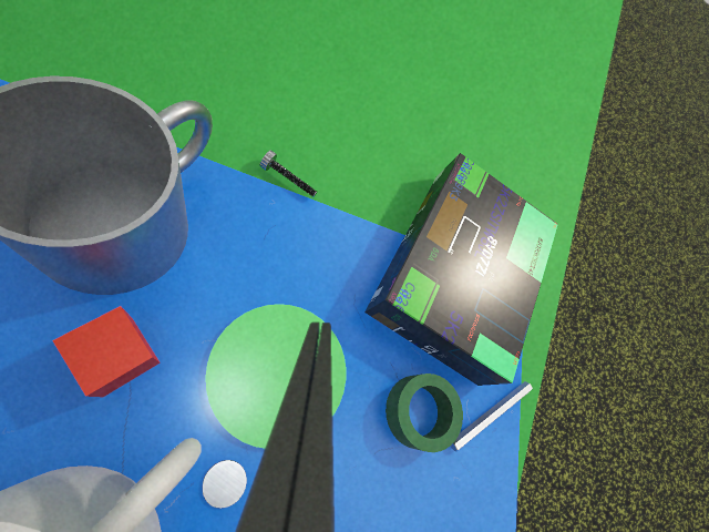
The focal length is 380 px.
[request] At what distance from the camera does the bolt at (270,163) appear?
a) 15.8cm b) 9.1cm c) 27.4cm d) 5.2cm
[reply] c)
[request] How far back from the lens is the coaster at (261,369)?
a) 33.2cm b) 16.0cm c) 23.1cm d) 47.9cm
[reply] c)
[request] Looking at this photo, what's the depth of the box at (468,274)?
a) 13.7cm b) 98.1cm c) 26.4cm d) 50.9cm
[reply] c)
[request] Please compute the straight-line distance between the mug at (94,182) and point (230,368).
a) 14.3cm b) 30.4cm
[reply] a)
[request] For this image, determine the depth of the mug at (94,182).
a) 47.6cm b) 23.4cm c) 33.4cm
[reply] b)
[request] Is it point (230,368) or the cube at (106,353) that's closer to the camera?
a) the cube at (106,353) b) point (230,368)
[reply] a)
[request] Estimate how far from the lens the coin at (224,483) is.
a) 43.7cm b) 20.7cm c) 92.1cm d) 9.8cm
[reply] b)
